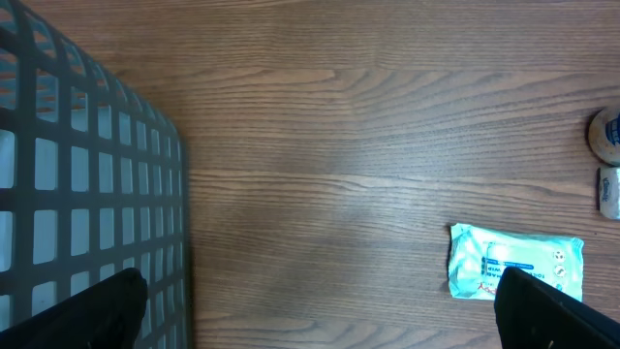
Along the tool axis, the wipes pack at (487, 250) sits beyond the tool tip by 17.8 centimetres.
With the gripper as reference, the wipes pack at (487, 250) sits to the right.
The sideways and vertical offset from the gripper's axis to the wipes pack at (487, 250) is 17.7 centimetres to the right and 13.3 centimetres down.
